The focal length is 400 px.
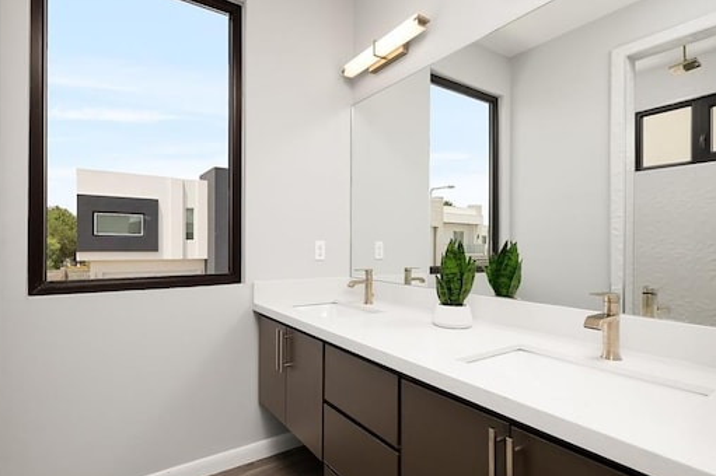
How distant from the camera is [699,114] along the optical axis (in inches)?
41.6

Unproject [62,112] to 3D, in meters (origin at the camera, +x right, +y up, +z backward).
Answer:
(-1.19, 0.50, -1.55)

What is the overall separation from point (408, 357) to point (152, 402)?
1.27 m

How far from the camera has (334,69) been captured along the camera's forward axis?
89.2 inches

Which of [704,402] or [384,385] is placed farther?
[384,385]

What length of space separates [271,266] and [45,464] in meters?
1.19

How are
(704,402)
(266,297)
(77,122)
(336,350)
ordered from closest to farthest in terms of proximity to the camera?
(704,402)
(336,350)
(77,122)
(266,297)

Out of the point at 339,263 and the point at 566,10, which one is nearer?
the point at 566,10

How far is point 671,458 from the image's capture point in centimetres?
58

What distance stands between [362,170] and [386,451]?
1.53 metres

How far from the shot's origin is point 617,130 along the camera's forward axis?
1.24 metres

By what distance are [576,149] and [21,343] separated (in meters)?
2.08

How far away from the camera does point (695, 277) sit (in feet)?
3.49

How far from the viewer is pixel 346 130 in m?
2.31

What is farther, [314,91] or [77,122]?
[314,91]

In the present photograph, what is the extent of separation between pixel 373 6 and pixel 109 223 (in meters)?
1.73

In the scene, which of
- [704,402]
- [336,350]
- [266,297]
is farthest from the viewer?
[266,297]

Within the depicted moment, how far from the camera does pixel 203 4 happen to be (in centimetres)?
191

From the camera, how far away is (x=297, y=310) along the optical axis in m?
1.90

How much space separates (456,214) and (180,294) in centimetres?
128

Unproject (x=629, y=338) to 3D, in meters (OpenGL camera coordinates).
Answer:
(0.78, -0.29, -1.17)

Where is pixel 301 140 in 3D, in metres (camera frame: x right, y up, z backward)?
(-0.31, 0.52, -2.13)

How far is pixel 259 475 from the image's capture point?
5.95ft
